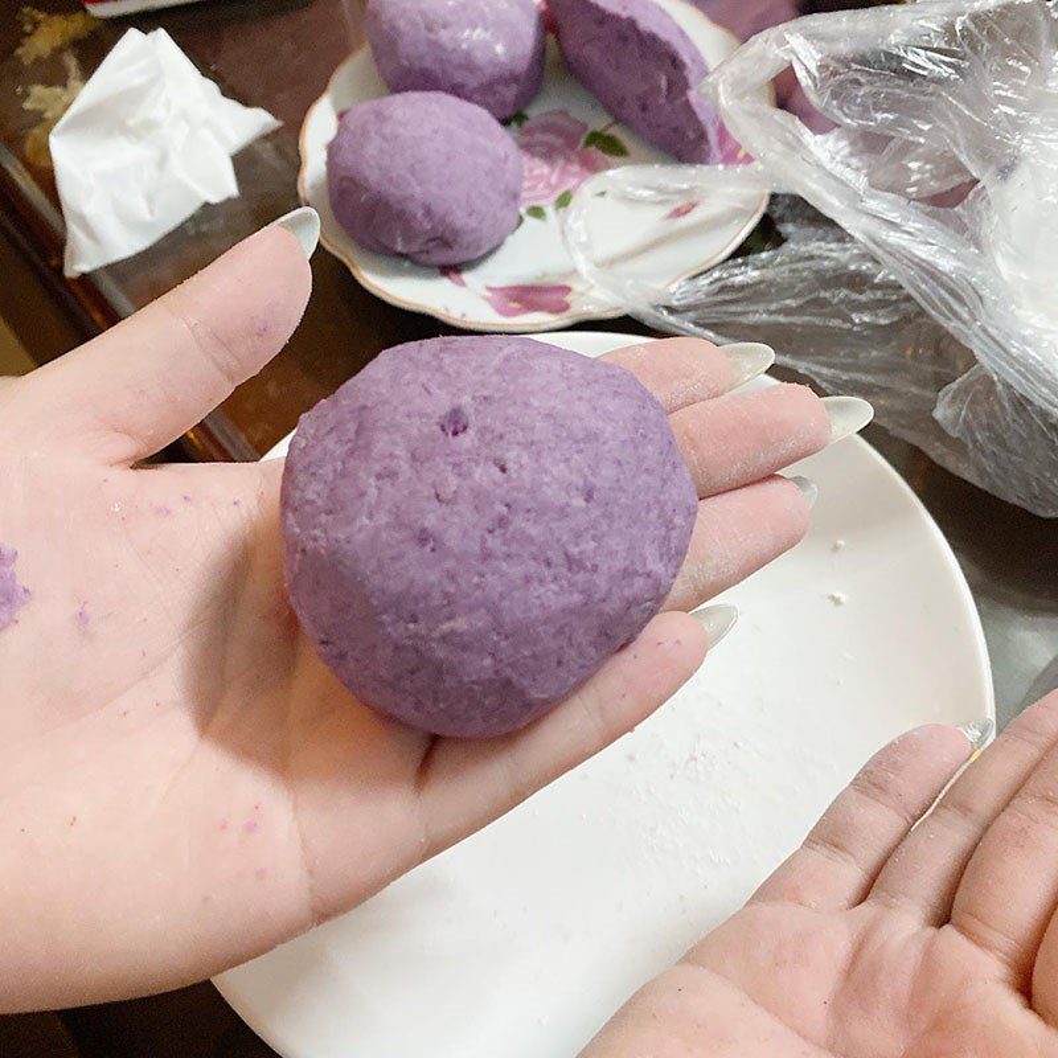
(1) The white tissue paper at <143, 148> — depth?
Solution: about 44.7 centimeters
(2) Which is the more faraway one, pixel <233, 224> or pixel <64, 470>?
Solution: pixel <233, 224>
(3) Depth to pixel <648, 792>, please.
Solution: about 34.7 centimeters
(4) What's the z-distance of pixel <520, 234> from the camera?
Solution: about 43.7 centimeters
(5) How far is pixel <64, 470> located from the white tissue paper at <143, 148>?
Solution: about 16.3 centimeters
(6) What is the Euclidean distance between pixel <520, 234> and pixel <648, 792>?
Solution: about 17.1 centimeters
